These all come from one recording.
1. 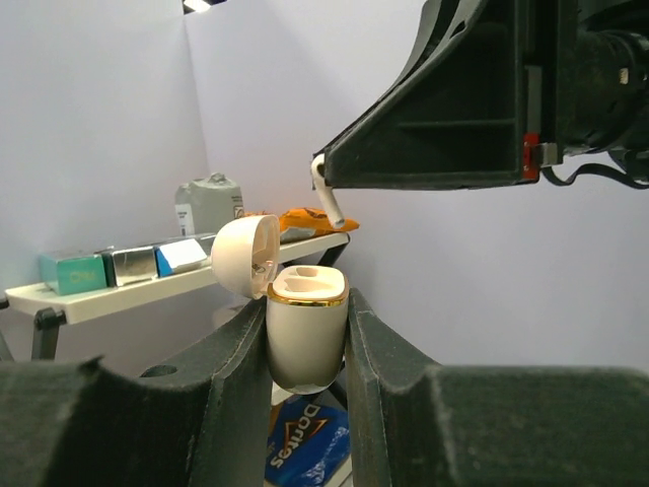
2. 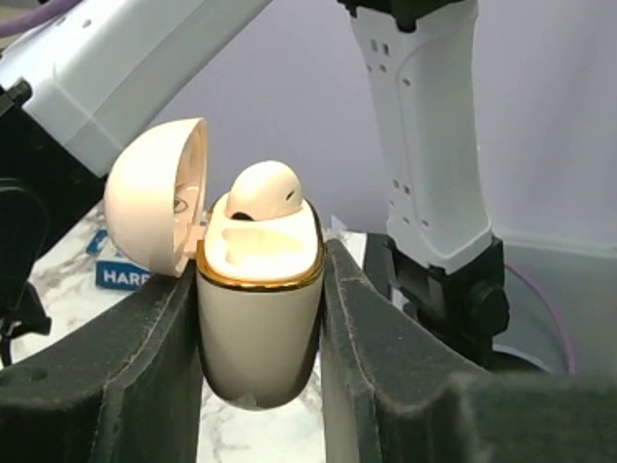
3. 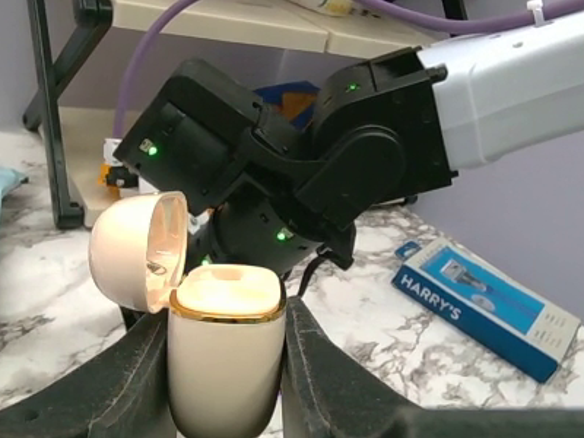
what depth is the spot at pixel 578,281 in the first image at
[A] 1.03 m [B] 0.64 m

B

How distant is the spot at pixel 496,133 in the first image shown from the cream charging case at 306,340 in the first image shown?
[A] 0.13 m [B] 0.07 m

A

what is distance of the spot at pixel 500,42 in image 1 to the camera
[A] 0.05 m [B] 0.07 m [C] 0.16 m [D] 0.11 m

C

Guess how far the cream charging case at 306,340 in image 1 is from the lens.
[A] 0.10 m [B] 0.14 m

A

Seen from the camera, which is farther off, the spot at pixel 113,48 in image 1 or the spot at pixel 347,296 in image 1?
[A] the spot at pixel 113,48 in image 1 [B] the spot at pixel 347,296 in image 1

A

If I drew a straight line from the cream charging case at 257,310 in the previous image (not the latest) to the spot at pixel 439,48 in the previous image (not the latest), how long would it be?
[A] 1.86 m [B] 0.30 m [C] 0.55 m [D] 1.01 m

B

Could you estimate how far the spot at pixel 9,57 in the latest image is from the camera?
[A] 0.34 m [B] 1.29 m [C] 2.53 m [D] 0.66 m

D

